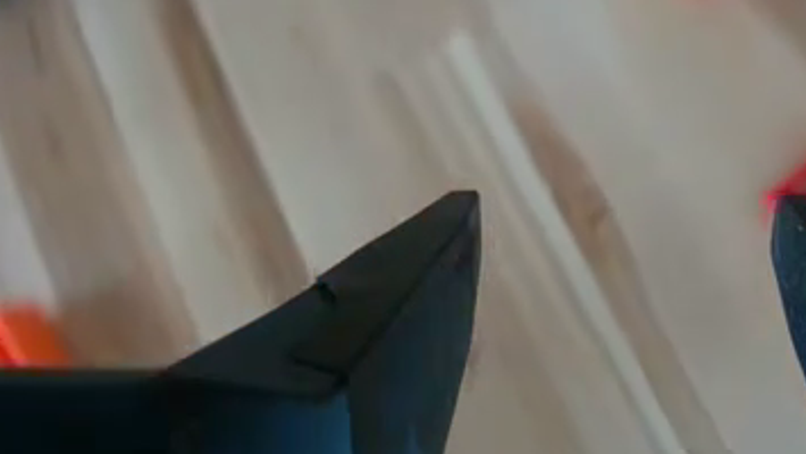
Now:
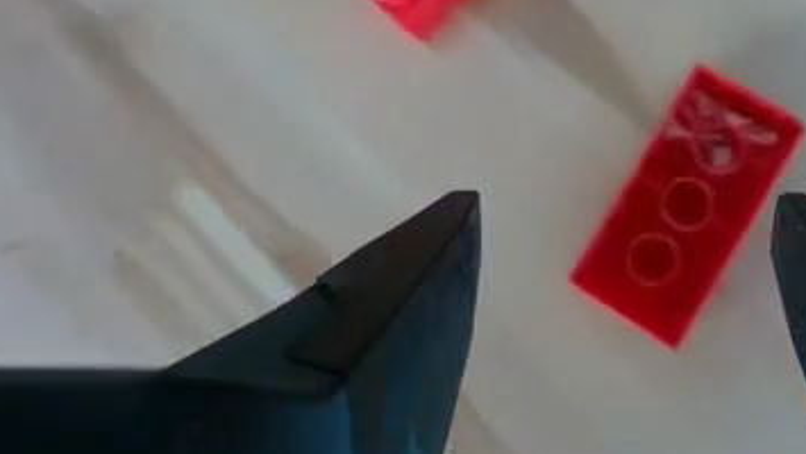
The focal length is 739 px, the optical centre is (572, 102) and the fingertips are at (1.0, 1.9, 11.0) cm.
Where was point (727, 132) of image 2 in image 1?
out of view
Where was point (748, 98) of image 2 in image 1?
out of view
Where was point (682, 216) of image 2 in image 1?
out of view
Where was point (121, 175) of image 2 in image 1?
[406, 11]
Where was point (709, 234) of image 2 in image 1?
out of view
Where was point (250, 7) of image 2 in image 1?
out of view
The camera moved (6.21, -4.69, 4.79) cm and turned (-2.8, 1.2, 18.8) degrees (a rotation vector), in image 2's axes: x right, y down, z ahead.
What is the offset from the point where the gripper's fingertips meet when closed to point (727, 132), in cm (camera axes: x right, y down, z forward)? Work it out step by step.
In image 1: out of view, so can't triangulate
Depth by eye ~ 18.3 cm
Right of the camera = (x - centre x) * depth / focal length = (727 - 572) * 18.3 / 739 = 3.8 cm
Down from the camera = (y - centre y) * depth / focal length = (132 - 102) * 18.3 / 739 = 0.7 cm
From the fingertips = (right, down, depth) - fingertips = (3.8, 0.7, 18.3) - (1.0, 1.9, 11.0) = (2.8, -1.2, 7.3) cm
Would closing now pinch that exact spot? no
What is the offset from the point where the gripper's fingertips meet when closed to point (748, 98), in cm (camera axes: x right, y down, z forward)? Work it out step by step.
In image 1: out of view, so can't triangulate
Depth by eye ~ 18.3 cm
Right of the camera = (x - centre x) * depth / focal length = (748 - 572) * 18.3 / 739 = 4.4 cm
Down from the camera = (y - centre y) * depth / focal length = (98 - 102) * 18.3 / 739 = -0.1 cm
From the fingertips = (right, down, depth) - fingertips = (4.4, -0.1, 18.3) - (1.0, 1.9, 11.0) = (3.4, -2.0, 7.3) cm
Would closing now pinch that exact spot? no
